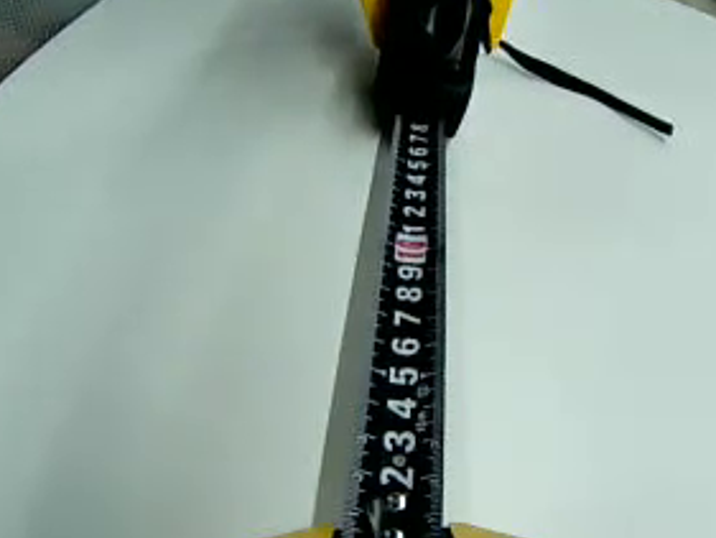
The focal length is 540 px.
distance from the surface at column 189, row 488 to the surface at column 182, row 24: 30.3 centimetres
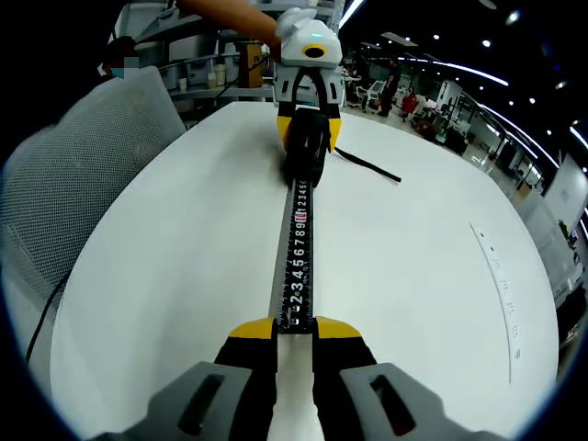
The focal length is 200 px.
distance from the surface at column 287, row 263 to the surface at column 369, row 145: 34.0 centimetres
